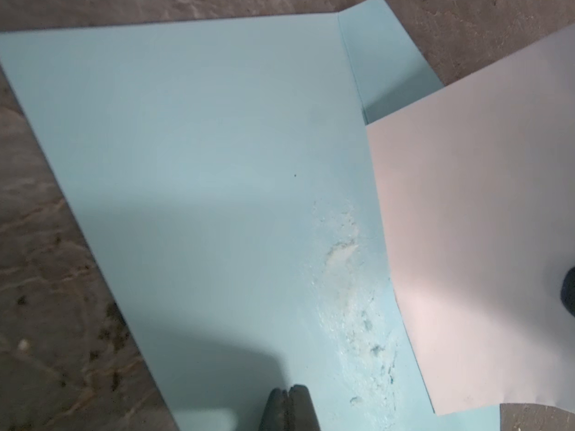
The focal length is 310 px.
Q1. If the letter seen at x=518, y=210 rolls and bumps the envelope seen at x=206, y=186, does the envelope seen at x=206, y=186 get pushed right or left as the camera sees it?
A1. left

Q2. Rotate the picture 90 degrees clockwise: which edge, top or bottom, is the letter seen at x=518, y=210 now closer to?
A2. bottom

